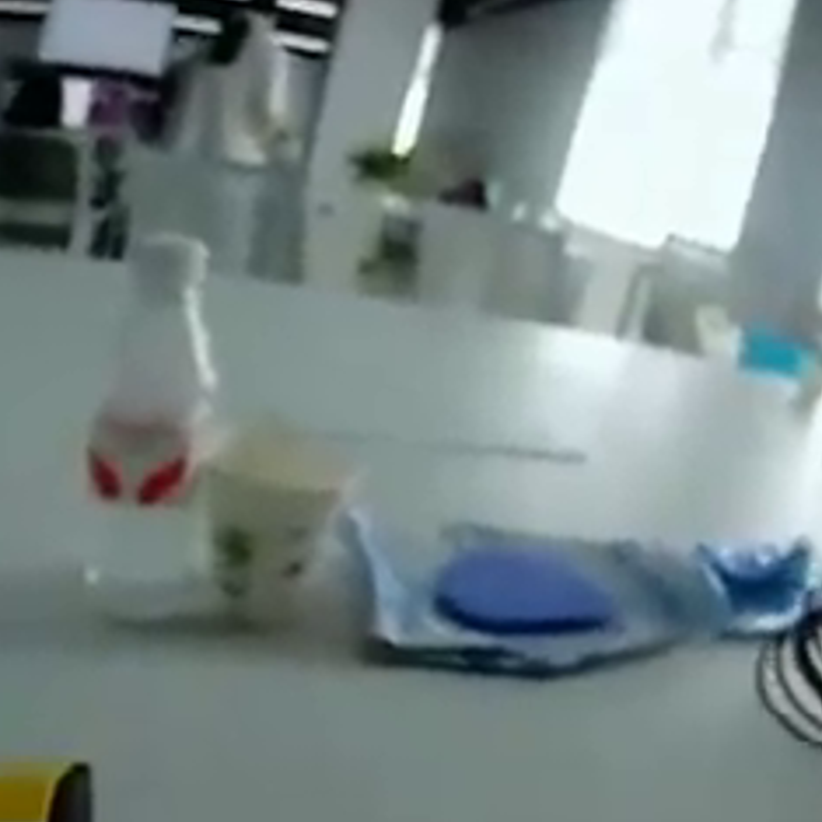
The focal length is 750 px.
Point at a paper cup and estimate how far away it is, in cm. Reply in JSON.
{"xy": [278, 484], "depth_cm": 32.0}
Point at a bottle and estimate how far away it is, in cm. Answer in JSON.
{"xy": [159, 407], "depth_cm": 29.3}
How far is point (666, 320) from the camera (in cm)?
197.0
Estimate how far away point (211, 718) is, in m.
0.286
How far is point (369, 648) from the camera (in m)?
0.360
